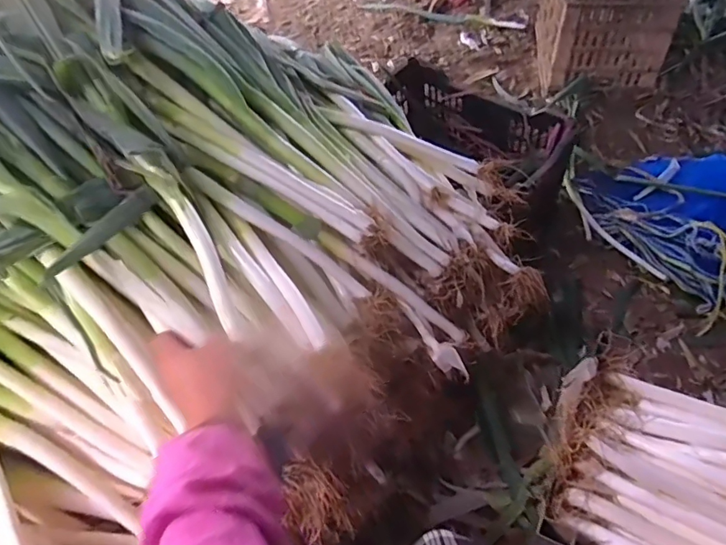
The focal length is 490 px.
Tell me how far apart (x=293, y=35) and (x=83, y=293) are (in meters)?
1.58

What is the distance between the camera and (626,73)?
141.5 centimetres

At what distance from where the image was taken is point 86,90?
70.2cm

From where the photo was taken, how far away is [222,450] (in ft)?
1.40

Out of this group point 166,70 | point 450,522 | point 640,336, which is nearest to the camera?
point 166,70

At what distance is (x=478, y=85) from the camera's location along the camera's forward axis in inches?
63.75

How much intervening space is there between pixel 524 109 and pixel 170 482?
139.5 cm

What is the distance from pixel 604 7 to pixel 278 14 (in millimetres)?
1273

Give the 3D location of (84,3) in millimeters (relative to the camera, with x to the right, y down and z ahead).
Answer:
(-403, -394, 769)

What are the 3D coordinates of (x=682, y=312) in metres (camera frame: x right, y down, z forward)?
(0.704, 0.088, 1.024)

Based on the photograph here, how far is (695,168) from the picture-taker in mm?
1184

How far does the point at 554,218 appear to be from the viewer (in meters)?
1.18

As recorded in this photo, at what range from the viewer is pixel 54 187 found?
0.64 metres

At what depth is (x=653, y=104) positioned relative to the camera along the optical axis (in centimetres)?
140.8

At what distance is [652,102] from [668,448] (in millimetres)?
1199

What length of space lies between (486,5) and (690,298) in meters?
1.45

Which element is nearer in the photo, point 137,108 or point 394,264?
point 137,108

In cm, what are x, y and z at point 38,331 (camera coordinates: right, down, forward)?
(-39.1, 7.2, 64.4)

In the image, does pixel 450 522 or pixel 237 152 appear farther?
pixel 450 522

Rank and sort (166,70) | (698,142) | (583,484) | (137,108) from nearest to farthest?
(583,484)
(137,108)
(166,70)
(698,142)

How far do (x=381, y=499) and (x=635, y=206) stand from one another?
90.5 centimetres

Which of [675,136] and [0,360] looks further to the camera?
[675,136]

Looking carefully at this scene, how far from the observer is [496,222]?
0.86 metres
